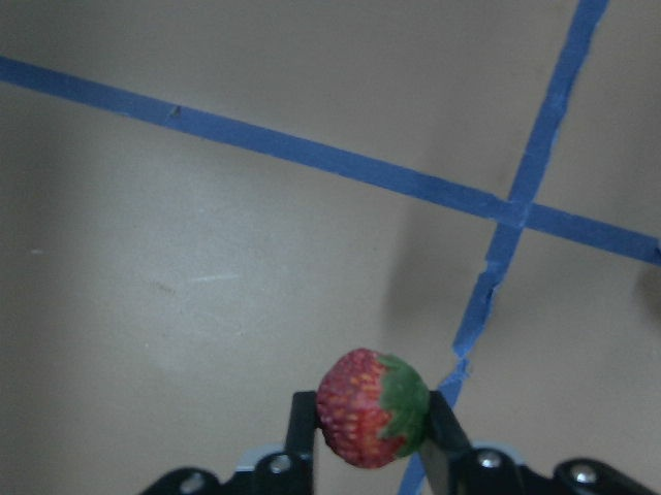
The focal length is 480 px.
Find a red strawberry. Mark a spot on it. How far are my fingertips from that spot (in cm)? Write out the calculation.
Where the fingertips would meet: at (368, 421), depth: about 16.0 cm
Red strawberry: at (373, 397), depth: about 13.0 cm
Forward = object depth - fingertip depth = 13.0 - 16.0 = -3.0 cm
Right of the fingertips: about -0.1 cm
Down from the fingertips: about -1.7 cm
Distance = sqrt(forward^2 + right^2 + down^2) = sqrt((-3.0)^2 + (-0.1)^2 + (-1.7)^2) = 3.4 cm
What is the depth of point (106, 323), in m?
0.213
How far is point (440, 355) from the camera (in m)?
0.198
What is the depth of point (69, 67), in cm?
19.0
